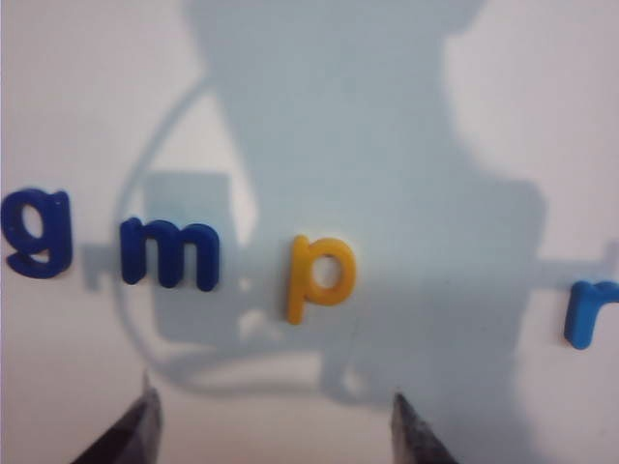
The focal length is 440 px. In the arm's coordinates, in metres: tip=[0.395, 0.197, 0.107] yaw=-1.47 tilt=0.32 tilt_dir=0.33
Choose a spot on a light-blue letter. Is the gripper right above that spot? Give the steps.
Light-blue letter: pixel (589, 309)
Going straight down, the gripper lands at: (305, 296)
Gap right in the image ≈ 0.095 m
Gap up in the image ≈ -0.001 m
Image right, in the arm's axes = (cos(yaw), sin(yaw)) = (cos(-1.47), sin(-1.47)) = (0.101, -0.995)
Image up, in the arm's axes = (-sin(yaw), cos(yaw)) = (0.995, 0.101)
Move = gap right × image right + gap up × image up = 0.095 × (0.101, -0.995) + (-0.001) × (0.995, 0.101) = (0.009, -0.095) m
Target = tip + move = (0.395, 0.197) + (0.009, -0.095) = (0.404, 0.102) m
Length of the move = √(0.009² + (-0.095)²) = 0.095 m
Lined up (within 0.02 m)? 0.095 ≥ 0.02, so no
